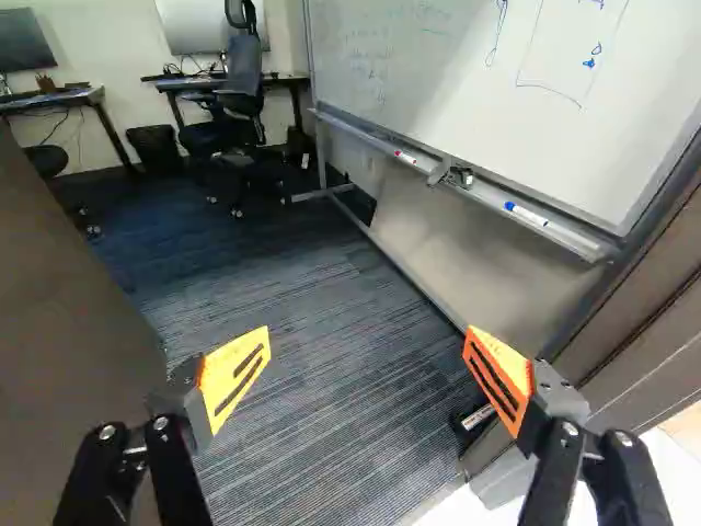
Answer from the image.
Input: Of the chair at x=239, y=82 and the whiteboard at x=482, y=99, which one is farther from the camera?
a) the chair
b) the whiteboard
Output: a)
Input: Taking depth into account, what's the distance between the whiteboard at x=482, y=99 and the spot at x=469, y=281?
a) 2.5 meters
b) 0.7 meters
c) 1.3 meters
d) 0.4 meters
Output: b)
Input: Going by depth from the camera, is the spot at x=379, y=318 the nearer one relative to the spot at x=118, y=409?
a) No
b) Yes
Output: a)
